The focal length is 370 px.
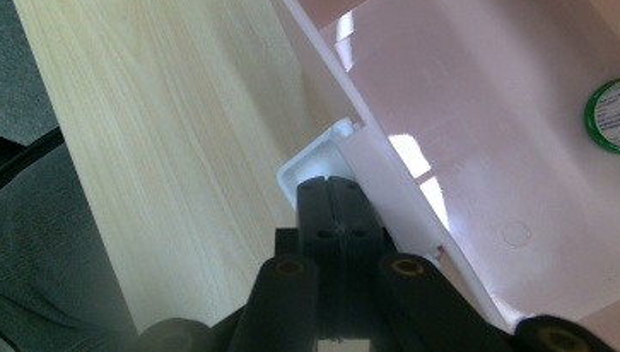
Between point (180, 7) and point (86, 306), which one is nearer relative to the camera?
point (180, 7)

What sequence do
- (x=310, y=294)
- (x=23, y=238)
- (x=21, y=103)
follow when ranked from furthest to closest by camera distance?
(x=21, y=103), (x=23, y=238), (x=310, y=294)

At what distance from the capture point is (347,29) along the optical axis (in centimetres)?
21.9

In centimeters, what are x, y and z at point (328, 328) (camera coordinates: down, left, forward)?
(3.4, -0.4, 8.2)

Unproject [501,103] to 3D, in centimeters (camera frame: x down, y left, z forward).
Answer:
(-3.9, -10.3, 20.5)

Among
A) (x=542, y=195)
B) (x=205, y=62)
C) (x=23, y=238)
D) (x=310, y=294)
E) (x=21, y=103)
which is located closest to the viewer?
(x=310, y=294)

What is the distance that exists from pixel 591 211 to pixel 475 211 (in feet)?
0.18

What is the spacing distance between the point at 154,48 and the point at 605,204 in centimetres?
27.5

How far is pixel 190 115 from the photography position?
9.14 inches

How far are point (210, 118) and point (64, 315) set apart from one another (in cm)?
24.0

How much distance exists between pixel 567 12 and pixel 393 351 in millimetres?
216

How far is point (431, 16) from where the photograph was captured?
213 millimetres

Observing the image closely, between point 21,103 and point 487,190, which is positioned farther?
point 21,103

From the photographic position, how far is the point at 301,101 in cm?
22.3

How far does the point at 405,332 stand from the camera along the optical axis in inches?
2.41

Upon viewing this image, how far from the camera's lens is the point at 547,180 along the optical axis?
0.20 m

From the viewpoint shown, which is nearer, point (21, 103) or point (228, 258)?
point (228, 258)

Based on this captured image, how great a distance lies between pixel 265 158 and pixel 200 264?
76 mm

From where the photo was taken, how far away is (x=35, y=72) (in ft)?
3.32

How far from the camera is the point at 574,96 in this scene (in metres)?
0.20

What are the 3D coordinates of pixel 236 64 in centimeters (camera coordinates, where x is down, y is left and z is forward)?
(-6.9, 4.6, 23.1)

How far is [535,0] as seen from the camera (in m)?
0.21

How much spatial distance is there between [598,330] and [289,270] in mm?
200
